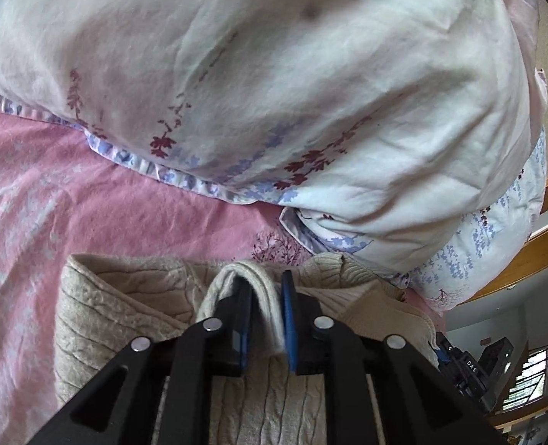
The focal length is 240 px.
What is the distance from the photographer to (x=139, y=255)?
4.17 inches

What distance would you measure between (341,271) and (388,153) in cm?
11.9

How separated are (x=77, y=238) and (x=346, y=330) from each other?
0.405ft

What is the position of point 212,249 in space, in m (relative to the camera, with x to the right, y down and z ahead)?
(-0.036, 0.016, 0.136)

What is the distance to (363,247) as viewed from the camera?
16.5cm

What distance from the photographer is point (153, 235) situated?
11.4 centimetres

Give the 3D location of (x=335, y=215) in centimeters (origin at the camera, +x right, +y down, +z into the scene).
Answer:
(3.4, -0.4, 12.9)

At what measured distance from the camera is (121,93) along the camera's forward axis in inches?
2.23

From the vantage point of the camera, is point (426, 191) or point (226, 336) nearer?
point (226, 336)

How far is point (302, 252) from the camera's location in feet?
0.60

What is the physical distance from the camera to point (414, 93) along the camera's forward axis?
6.6cm

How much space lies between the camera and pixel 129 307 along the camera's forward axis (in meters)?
0.08

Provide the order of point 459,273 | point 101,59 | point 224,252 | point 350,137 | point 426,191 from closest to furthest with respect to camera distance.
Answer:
point 101,59
point 350,137
point 426,191
point 224,252
point 459,273

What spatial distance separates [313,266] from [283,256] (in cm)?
2.6

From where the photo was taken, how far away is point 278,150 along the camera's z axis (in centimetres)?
9.3

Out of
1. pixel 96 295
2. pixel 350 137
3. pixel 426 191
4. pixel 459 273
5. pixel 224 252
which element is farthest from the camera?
pixel 459 273

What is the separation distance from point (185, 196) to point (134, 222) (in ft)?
0.11

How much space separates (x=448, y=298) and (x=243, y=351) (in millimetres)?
452

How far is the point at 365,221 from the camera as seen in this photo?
0.14 meters

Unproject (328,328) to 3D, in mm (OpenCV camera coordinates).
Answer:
(19, 36, 74)

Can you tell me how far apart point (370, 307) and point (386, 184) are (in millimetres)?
99

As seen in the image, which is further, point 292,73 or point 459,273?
point 459,273
